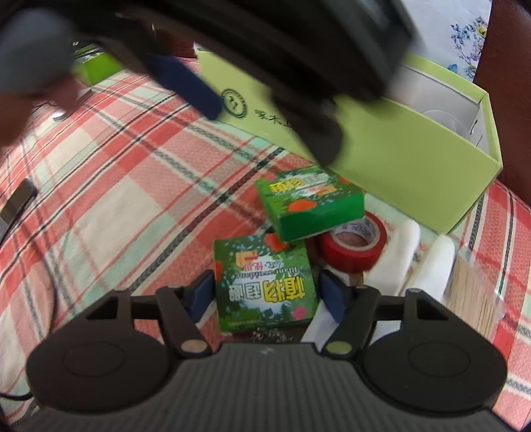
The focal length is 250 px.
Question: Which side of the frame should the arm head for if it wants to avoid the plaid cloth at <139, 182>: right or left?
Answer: right

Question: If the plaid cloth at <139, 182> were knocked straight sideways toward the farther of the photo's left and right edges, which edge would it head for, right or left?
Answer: right

